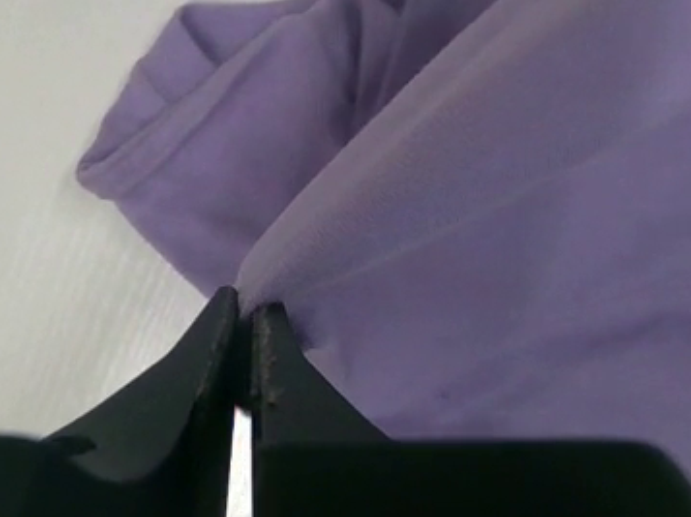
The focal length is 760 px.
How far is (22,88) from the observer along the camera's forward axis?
0.24 m

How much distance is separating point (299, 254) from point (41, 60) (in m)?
0.15

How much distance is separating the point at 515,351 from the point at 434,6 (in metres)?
0.11

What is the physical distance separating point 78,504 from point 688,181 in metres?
0.21

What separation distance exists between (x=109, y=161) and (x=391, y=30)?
3.89 inches

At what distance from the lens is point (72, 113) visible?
0.796ft

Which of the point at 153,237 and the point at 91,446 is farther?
the point at 153,237

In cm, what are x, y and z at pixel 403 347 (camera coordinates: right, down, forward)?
(1.7, 2.6, 22.9)

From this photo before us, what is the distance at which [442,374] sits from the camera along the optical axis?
0.24 metres

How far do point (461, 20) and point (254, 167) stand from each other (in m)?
0.08

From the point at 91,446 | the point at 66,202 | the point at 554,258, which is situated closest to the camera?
the point at 91,446

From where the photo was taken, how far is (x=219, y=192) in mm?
241

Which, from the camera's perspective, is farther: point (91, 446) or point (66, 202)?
point (66, 202)

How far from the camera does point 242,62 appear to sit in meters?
0.23

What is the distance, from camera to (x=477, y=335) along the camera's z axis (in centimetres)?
23.1

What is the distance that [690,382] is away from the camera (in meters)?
0.24

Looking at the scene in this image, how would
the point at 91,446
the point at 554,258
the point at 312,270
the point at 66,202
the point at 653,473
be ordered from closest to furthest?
the point at 653,473, the point at 91,446, the point at 312,270, the point at 554,258, the point at 66,202

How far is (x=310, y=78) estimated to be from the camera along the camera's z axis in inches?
9.18

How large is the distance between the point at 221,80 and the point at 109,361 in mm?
103

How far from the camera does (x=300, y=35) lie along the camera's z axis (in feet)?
0.76

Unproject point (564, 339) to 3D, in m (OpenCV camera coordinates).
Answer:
(0.064, 0.024, 0.234)

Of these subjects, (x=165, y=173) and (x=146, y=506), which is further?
(x=165, y=173)

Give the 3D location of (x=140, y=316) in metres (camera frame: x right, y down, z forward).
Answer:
(-0.070, 0.020, 0.254)
